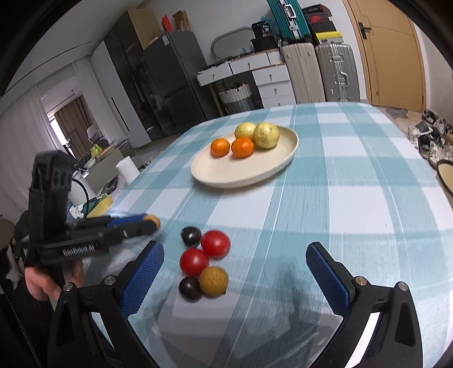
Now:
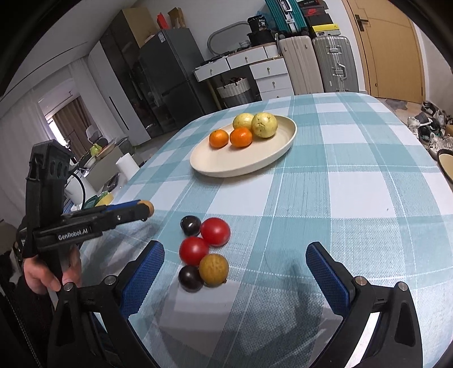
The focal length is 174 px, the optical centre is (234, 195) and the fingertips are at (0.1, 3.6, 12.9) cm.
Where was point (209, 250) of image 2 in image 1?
[209, 262]
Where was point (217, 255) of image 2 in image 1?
[217, 268]
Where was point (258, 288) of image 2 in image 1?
[256, 301]
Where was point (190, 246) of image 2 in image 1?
[191, 257]
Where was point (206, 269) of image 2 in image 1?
[206, 281]
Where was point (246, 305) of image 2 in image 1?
[245, 314]
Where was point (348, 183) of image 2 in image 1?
[348, 197]
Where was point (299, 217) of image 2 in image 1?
[298, 231]
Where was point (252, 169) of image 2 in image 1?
[253, 181]
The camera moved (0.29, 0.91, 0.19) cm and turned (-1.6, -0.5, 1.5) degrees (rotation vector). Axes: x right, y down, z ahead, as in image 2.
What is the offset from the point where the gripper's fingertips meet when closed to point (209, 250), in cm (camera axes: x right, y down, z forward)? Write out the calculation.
Same point in image 1: (209, 262)
Lens distortion: small
Without the rotation = (209, 262) rotated by (1.6, 0.5, -1.5) degrees = (212, 257)
Shift in y = 257 - 250 = 7 px, too small to triangulate
Estimated depth ≈ 17.6 cm
Right of the camera ≈ -2.7 cm
Down from the camera ≈ 5.8 cm
From the fingertips = (right, down, depth) - fingertips = (-2.7, 5.8, 17.6) - (0.1, 3.6, 12.9) = (-2.8, 2.2, 4.7) cm
If I closed now, would that point be between the fingertips? no
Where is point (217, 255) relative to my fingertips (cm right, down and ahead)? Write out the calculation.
Same point in image 1: (217, 268)
Lens distortion: small
Without the rotation = (217, 268) rotated by (1.6, 0.5, -1.5) degrees = (221, 263)
Shift in y = 263 - 255 = 8 px, too small to triangulate
Estimated depth ≈ 15.5 cm
Right of the camera ≈ -1.7 cm
Down from the camera ≈ 5.6 cm
From the fingertips = (right, down, depth) - fingertips = (-1.7, 5.6, 15.5) - (0.1, 3.6, 12.9) = (-1.8, 2.0, 2.6) cm
If I closed now, would that point be between the fingertips? no
